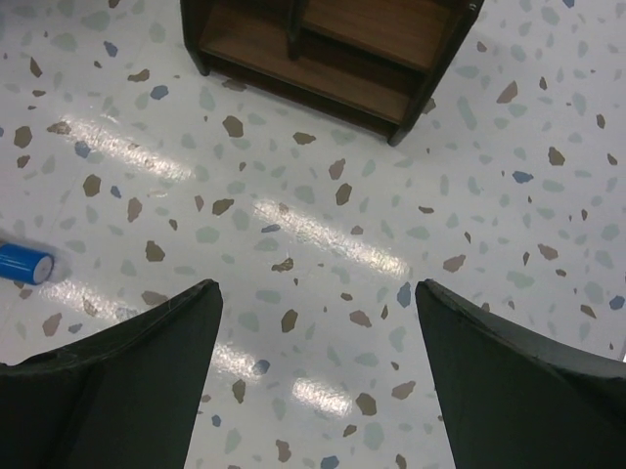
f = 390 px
From the camera, how far is pixel 463,102?
Answer:
353 millimeters
From the camera, how far is pixel 339,438?
Answer:
327 millimeters
From the camera, how far is pixel 229,313?
Answer:
327 millimeters
From the camera, how far is pixel 287,452?
Answer:
323 millimeters
From the camera, how far is pixel 287,166?
Answer:
338 millimeters
From the camera, how far is pixel 310,448?
Answer:
325 millimeters
Find the distance between pixel 489,16 and the camera.
Answer:
360 millimeters
What distance is there between pixel 339,438 and pixel 463,102?
Answer:
320 millimeters
